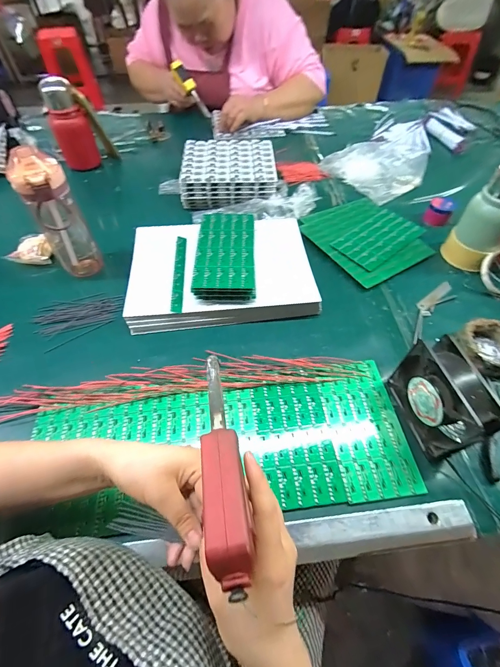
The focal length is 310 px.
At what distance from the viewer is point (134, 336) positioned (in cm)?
52.1

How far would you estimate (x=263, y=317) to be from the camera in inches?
21.00

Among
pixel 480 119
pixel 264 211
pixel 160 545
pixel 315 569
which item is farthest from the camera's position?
pixel 480 119

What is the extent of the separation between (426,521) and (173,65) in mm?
1162

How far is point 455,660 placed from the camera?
27.58 inches

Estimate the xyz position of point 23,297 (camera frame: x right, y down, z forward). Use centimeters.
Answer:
(-42.1, -6.6, 57.7)

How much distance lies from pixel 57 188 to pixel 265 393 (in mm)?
430

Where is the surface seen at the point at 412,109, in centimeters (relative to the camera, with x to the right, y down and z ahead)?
(52.9, -72.7, 101.0)

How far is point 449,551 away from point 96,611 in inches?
32.59

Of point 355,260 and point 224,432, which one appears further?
point 355,260

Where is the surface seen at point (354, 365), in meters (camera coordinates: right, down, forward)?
(0.163, 0.050, 0.485)

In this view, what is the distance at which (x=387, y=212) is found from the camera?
0.699m

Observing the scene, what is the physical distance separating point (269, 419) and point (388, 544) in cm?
19.5

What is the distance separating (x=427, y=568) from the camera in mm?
750

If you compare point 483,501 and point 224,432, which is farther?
point 483,501

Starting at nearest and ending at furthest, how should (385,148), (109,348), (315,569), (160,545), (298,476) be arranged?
(160,545), (298,476), (315,569), (109,348), (385,148)

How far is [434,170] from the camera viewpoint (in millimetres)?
846

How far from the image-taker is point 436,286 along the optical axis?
0.582 metres

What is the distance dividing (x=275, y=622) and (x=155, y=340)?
0.401 meters

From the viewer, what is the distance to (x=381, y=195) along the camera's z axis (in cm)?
74.4

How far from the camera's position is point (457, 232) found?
2.010 feet

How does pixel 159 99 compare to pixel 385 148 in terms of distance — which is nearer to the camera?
pixel 385 148

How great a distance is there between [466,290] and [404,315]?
0.472 feet
